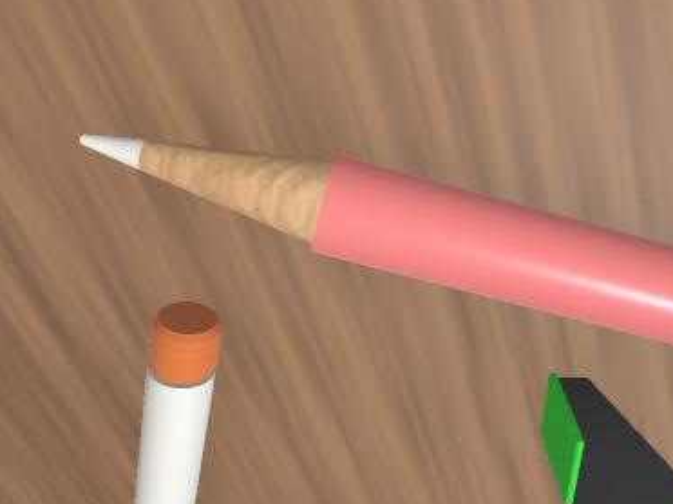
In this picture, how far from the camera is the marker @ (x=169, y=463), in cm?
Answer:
10.6 centimeters
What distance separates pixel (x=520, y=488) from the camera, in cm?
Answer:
11.7 centimeters
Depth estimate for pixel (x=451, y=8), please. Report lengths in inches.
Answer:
3.1 inches
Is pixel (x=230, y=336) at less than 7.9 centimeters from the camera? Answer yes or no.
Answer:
No
